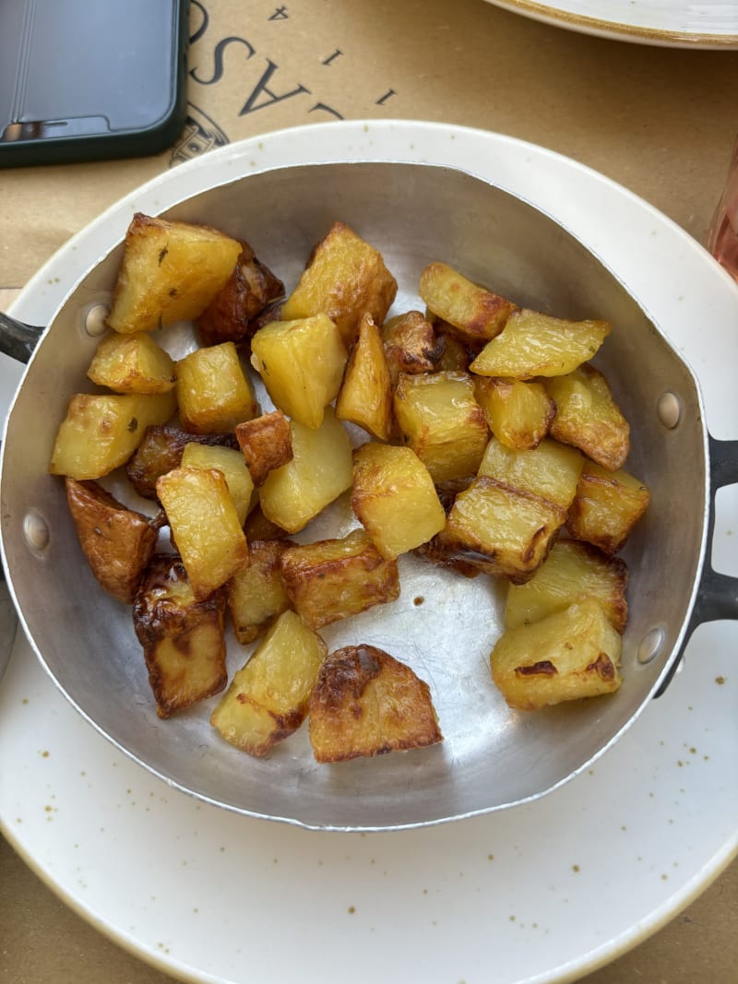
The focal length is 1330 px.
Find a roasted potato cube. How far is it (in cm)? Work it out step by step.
Location: (178, 636)
Edge pixels: (164, 554), (190, 705)
Apparent span = sqrt((190 - 164)^2 + (705 - 554)^2) = 153 px
Actual span: about 3.5 cm
Depth = focal length * actual span / apparent span = 1330 * 3.5 / 153 = 30.4 cm
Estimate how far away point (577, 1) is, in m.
0.33
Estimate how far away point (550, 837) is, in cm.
29.9
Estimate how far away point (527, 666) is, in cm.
29.6
